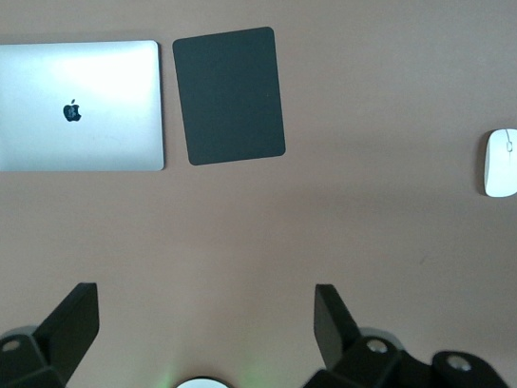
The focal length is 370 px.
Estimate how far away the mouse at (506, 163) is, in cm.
60.4
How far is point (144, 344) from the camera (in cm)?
69.9
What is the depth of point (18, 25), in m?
0.598
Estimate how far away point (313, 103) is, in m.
0.601
